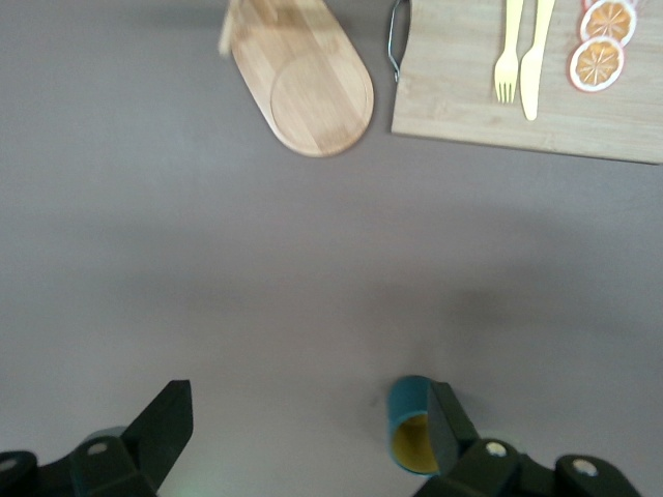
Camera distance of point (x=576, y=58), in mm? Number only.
452

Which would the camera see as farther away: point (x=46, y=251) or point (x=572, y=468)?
point (x=46, y=251)

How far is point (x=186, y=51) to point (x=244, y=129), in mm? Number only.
124

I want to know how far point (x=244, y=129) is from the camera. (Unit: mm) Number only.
520

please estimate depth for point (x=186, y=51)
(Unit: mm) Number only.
512

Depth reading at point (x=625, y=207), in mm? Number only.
492

